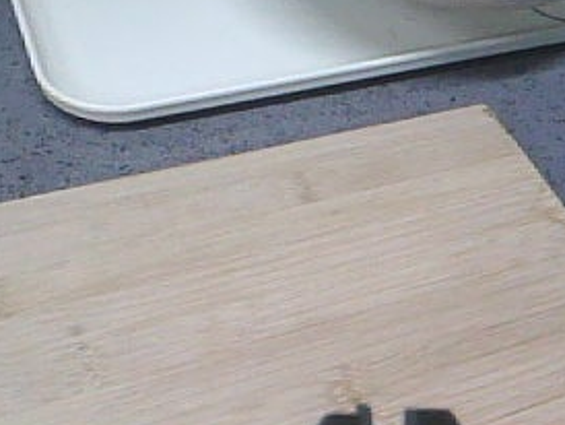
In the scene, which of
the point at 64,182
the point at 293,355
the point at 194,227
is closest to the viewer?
the point at 293,355

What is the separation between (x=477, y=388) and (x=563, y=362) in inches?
1.37

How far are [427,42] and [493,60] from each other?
0.03 m

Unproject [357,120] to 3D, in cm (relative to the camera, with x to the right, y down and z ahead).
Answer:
(3.4, -4.1, 45.5)

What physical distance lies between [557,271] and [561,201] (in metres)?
0.06

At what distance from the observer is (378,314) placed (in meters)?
0.36

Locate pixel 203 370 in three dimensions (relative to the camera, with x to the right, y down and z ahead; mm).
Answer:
(-26, 52, 339)

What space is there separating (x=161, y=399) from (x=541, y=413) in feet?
0.41

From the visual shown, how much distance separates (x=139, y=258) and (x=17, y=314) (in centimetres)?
4.6

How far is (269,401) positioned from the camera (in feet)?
1.09

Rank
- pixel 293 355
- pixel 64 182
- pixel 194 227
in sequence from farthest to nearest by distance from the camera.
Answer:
pixel 64 182 > pixel 194 227 > pixel 293 355

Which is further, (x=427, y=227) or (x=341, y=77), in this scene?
(x=341, y=77)

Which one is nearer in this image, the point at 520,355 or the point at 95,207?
the point at 520,355

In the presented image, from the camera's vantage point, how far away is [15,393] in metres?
0.33

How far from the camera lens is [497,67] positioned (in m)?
0.49

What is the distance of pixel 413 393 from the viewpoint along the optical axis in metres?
0.34

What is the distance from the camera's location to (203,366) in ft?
1.12

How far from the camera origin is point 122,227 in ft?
1.25

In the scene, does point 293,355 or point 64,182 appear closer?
point 293,355

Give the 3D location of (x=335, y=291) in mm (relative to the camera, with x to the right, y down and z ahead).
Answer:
(19, 29, 365)

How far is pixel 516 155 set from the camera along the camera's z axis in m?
0.42

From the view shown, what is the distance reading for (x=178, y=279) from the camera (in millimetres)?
366

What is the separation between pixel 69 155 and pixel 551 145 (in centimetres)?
21.0
